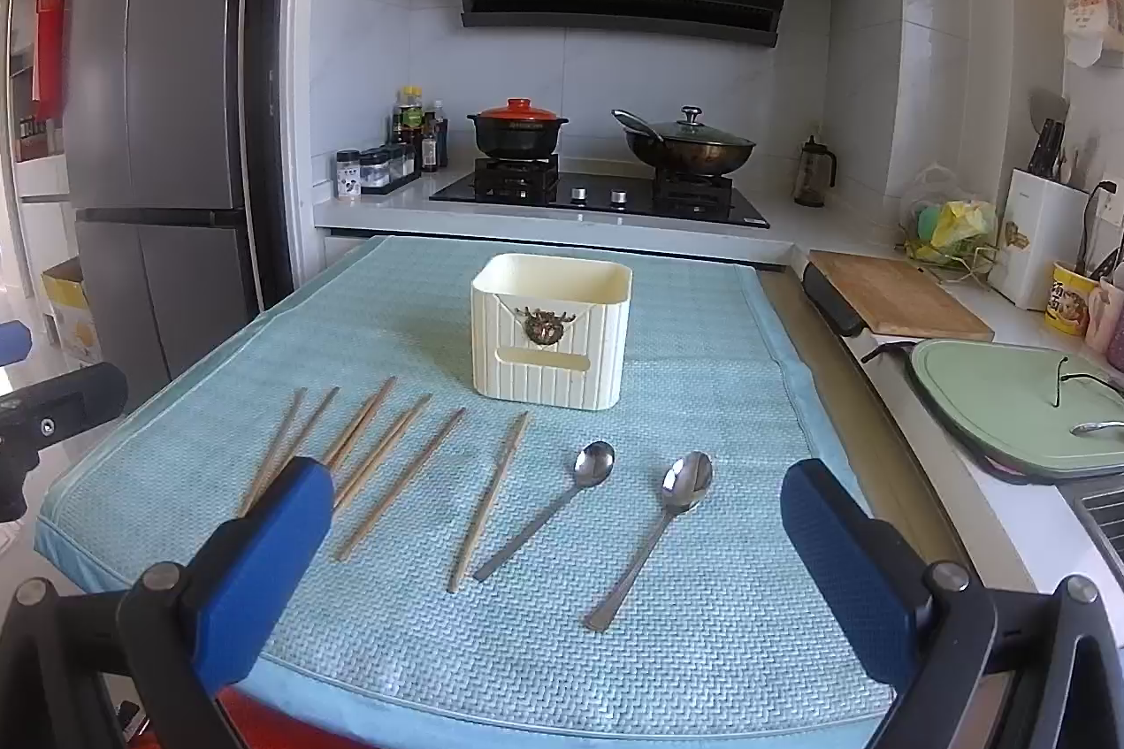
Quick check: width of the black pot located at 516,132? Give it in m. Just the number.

0.201

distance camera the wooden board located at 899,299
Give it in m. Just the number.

0.682

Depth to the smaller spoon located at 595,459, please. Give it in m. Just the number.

0.463

